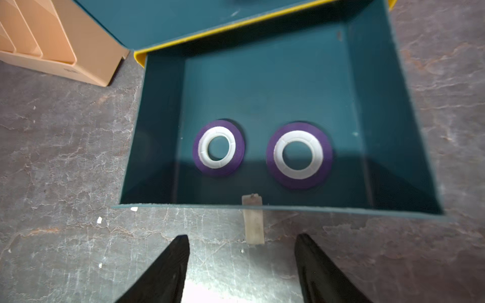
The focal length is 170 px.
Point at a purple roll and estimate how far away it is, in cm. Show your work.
Location: (309, 177)
Edge pixels: (299, 122), (299, 189)
Span in the image = 189 - 122 = 67 px
Actual span ≈ 5.5 cm
Depth = focal length · actual span / span in the image = 170 · 5.5 / 67 = 14.0 cm
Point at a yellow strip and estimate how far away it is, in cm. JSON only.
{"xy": [140, 54], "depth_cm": 14.2}
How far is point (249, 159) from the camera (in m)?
0.165
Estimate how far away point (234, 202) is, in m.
0.158
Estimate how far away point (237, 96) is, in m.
0.184
